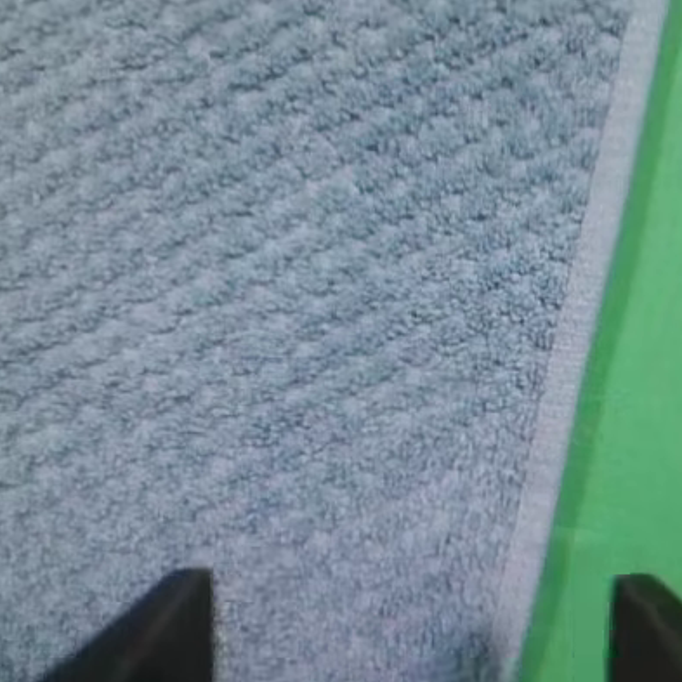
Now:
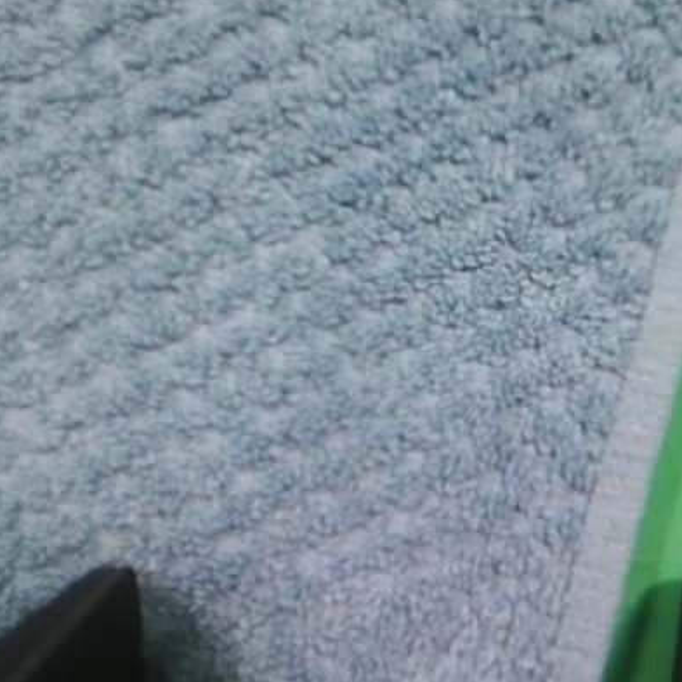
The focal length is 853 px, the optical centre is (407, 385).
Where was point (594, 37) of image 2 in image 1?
[542, 20]
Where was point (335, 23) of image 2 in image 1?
[358, 18]
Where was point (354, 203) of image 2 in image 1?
[376, 147]
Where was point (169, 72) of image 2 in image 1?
[242, 58]
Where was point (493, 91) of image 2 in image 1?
[472, 62]
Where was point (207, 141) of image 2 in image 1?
[270, 107]
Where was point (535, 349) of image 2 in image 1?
[506, 243]
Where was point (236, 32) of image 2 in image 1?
[288, 27]
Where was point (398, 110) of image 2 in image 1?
[404, 78]
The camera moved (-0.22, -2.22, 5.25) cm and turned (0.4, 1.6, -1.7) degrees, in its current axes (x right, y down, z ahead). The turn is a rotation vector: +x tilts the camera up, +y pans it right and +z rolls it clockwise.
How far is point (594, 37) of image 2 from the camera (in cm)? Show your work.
Same point in image 1: (542, 20)
Lens distortion: small
Corrected for the turn = (542, 20) rotated by (-0.4, -1.6, 1.7) degrees = (528, 32)
Shift in x = 528 − 594 = -66 px
Pixels from centre = 528 − 407 = 121 px
Depth = (focal length × move right − pixels from centre × move ahead) / shift = (853 × (-0.22) − 121 × 5.25) / (-66) = (-187.66 − 635.25) / (-66) = -822.91 / (-66) = 12.5 cm
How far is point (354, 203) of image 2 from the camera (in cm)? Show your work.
Same point in image 1: (376, 147)
Lens distortion: small
Corrected for the turn = (376, 147) rotated by (-0.4, -1.6, 1.7) degrees = (359, 152)
Shift in y = 152 − 203 = -51 px
Pixels from centre = 152 − 385 = -233 px
Depth = (focal length × move down − pixels from centre × move ahead) / shift = (853 × (-2.22) − (-233) × 5.25) / (-51) = (-1893.66 − (-1223.25)) / (-51) = -670.41 / (-51) = 13.1 cm
